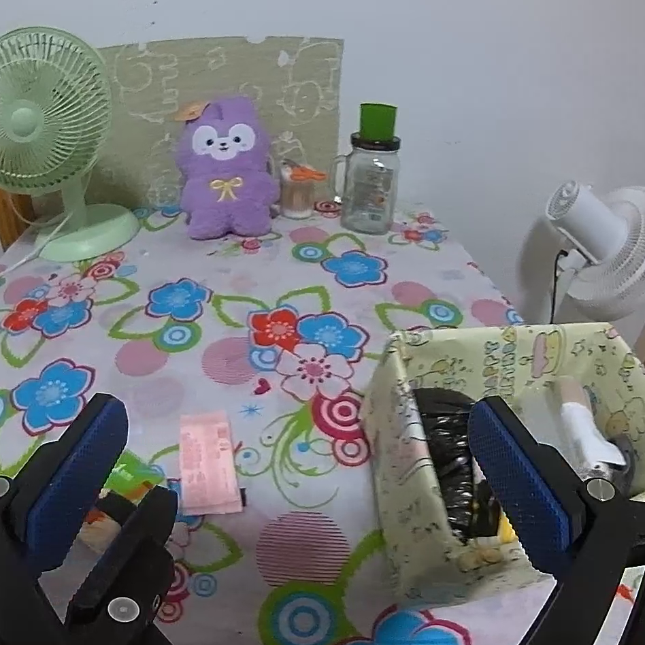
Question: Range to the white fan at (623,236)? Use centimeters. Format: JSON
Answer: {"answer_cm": 60.1}

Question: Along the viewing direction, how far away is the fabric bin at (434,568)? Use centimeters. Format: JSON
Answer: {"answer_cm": 14.1}

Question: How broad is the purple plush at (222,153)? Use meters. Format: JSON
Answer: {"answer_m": 0.127}

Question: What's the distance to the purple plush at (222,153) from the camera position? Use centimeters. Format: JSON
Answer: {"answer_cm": 56.4}

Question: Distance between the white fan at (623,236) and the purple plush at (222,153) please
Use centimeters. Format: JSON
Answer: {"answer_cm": 71.6}

